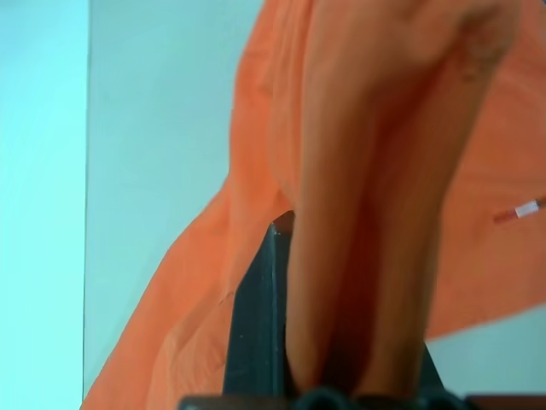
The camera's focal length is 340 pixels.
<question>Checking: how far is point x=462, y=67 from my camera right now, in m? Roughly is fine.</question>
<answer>0.07</answer>
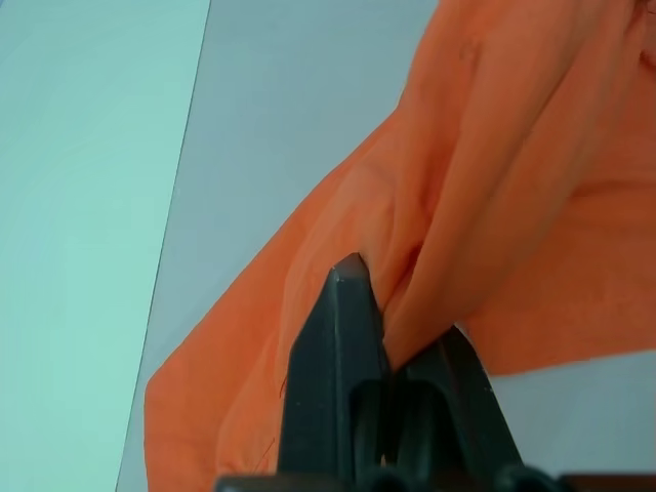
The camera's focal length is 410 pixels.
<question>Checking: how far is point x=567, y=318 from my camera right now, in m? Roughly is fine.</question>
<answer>0.18</answer>
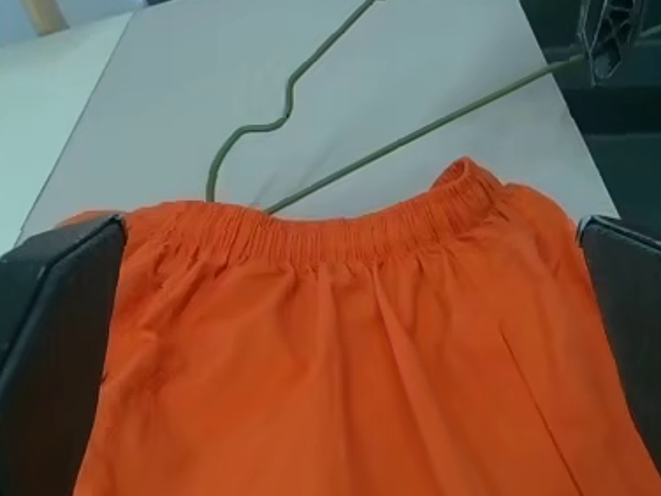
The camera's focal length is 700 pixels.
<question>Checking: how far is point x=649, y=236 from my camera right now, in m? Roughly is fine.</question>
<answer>0.09</answer>
